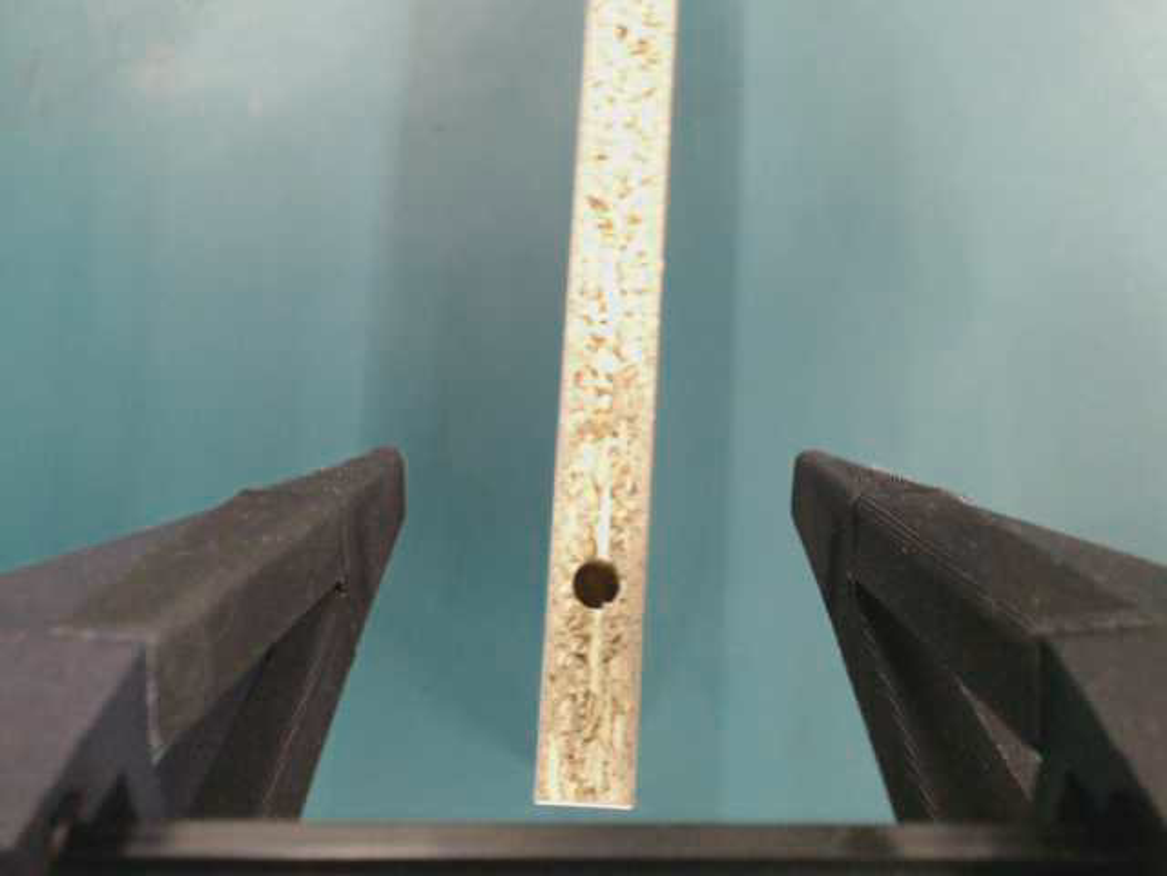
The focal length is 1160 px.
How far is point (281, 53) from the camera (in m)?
0.247
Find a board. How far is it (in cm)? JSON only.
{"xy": [608, 400], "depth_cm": 18.4}
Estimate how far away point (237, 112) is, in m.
0.244
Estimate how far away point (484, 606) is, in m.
0.228
